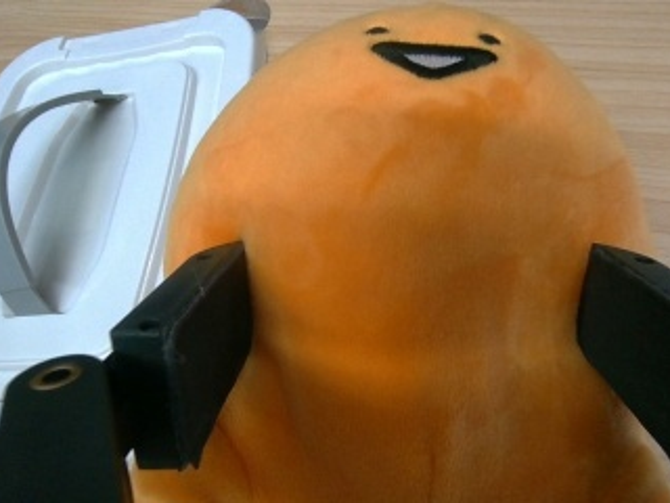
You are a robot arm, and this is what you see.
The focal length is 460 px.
**What's the distance from my viewpoint to point [631, 483] (cm)?**
roughly 9.0 centimetres

**Could you estimate how far point [269, 315] is from the camera (cm)?**
roughly 9.5 centimetres

**Need the farther of point [396, 480] and point [30, 28] from the camera.**
point [30, 28]

**Depth estimate for point [99, 112], please. In cm, please.**
roughly 25.5 centimetres

**Depth of point [377, 82] from the viewer (cm)?**
roughly 9.5 centimetres

**What's the length of the vector from point [269, 315] to point [631, 483] (cm)?**
roughly 8.4 centimetres

**Point [610, 334] is how far from the camera (cm)?**
roughly 8.2 centimetres

**Taking depth into account, what's the distance between point [610, 334] and point [99, 112] (cm)?**
roughly 26.5 centimetres

